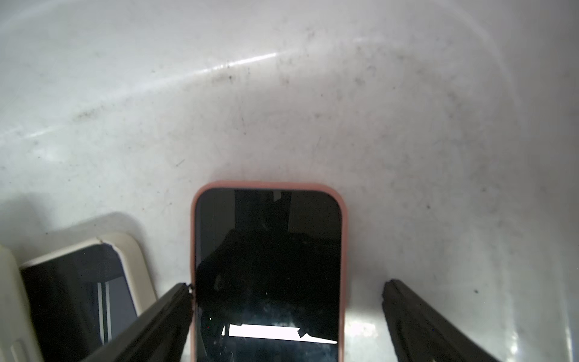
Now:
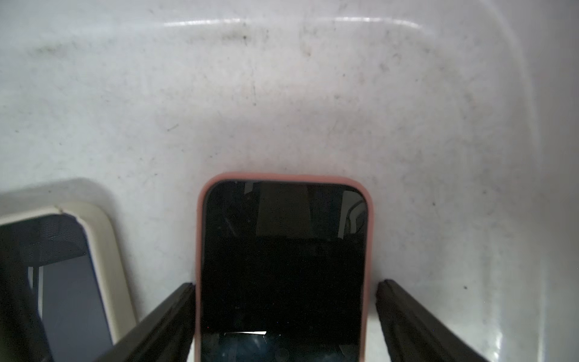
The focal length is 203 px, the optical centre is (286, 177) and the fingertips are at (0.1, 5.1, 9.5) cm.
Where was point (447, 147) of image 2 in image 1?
[435, 149]
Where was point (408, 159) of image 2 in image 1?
[395, 165]
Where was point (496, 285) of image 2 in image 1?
[510, 288]
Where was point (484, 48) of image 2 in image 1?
[459, 48]
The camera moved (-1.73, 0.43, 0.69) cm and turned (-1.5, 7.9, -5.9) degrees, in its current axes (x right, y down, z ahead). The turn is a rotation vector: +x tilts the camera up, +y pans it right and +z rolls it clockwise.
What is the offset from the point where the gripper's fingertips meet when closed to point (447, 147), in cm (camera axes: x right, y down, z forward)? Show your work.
Match in image 1: (435, 149)
Lens distortion: small
With the camera's turn undone = (435, 149) rotated by (1.5, -7.9, 5.9) degrees = (398, 159)
Disparity in x = 398 - 447 = -49 px
Pixels from centre = 398 - 286 = 112 px
Depth = (focal length * move right - pixels from centre * move ahead) / disparity = (203 * (-1.73) - 112 * 0.69) / (-49) = (-351.19 - 77.28) / (-49) = -428.47 / (-49) = 8.7 cm
Right of the camera = (x - centre x) * depth / focal length = (447 - 286) * 8.7 / 203 = 6.9 cm
Down from the camera = (y - centre y) * depth / focal length = (147 - 177) * 8.7 / 203 = -1.3 cm
From the fingertips = (right, down, depth) - fingertips = (6.9, -1.3, 8.7) - (0.1, 5.1, 9.5) = (6.8, -6.4, -0.8) cm
Would closing now pinch that exact spot? no
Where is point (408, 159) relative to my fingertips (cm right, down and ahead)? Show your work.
Match in image 1: (395, 165)
Lens distortion: small
With the camera's turn undone = (395, 165) rotated by (1.5, -7.9, 5.9) degrees = (362, 170)
Disparity in x = 362 - 408 = -46 px
Pixels from centre = 362 - 286 = 76 px
Depth = (focal length * move right - pixels from centre * move ahead) / disparity = (203 * (-1.73) - 76 * 0.69) / (-46) = (-351.19 - 52.44) / (-46) = -403.63 / (-46) = 8.8 cm
Right of the camera = (x - centre x) * depth / focal length = (408 - 286) * 8.8 / 203 = 5.3 cm
Down from the camera = (y - centre y) * depth / focal length = (159 - 177) * 8.8 / 203 = -0.8 cm
From the fingertips = (right, down, depth) - fingertips = (5.3, -0.8, 8.8) - (0.1, 5.1, 9.5) = (5.2, -5.9, -0.7) cm
Would closing now pinch that exact spot? no
